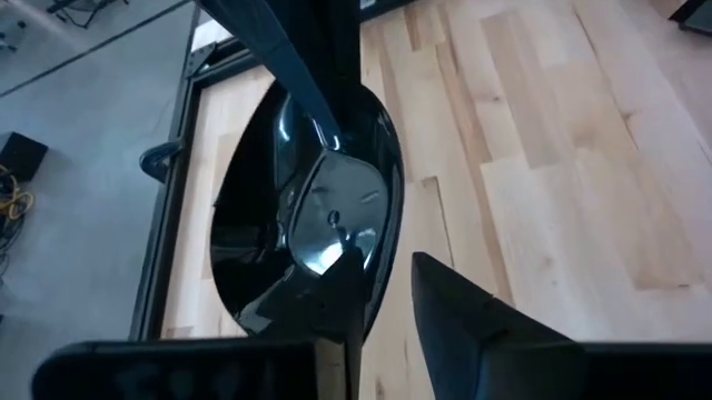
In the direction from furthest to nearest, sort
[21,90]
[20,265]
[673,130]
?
[21,90]
[20,265]
[673,130]

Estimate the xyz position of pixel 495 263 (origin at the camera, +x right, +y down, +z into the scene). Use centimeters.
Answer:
(12.2, 5.4, 32.3)

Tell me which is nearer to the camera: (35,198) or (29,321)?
(29,321)

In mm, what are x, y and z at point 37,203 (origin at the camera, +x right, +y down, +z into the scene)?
(-2183, 4, 2416)

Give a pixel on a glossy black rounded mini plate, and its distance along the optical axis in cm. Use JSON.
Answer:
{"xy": [300, 211], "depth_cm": 13.1}

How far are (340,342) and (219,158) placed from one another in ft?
1.690

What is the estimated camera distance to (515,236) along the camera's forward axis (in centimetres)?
32.5

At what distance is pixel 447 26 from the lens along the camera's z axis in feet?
1.496

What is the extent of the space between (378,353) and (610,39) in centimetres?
38.9

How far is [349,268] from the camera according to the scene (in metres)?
0.090

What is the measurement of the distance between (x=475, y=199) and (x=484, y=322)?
0.996 feet

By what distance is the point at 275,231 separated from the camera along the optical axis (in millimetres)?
136

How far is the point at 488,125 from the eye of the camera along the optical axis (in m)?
0.379

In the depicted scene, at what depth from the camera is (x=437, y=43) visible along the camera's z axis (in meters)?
0.450

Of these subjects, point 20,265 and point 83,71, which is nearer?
point 20,265

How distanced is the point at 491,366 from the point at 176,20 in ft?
10.856

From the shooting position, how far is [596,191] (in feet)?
1.028

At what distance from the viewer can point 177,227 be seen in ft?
1.639
